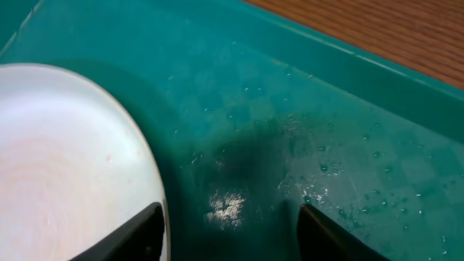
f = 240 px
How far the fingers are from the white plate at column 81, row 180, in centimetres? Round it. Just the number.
9
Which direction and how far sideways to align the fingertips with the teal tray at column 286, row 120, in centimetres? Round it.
right by 3
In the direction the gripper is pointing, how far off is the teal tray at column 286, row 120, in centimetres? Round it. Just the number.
4
